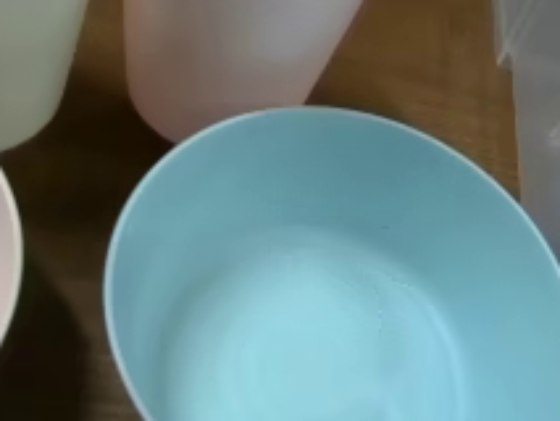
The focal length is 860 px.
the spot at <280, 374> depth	9.6 in.
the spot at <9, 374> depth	9.0 in.
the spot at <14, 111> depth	10.0 in.
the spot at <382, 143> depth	9.7 in.
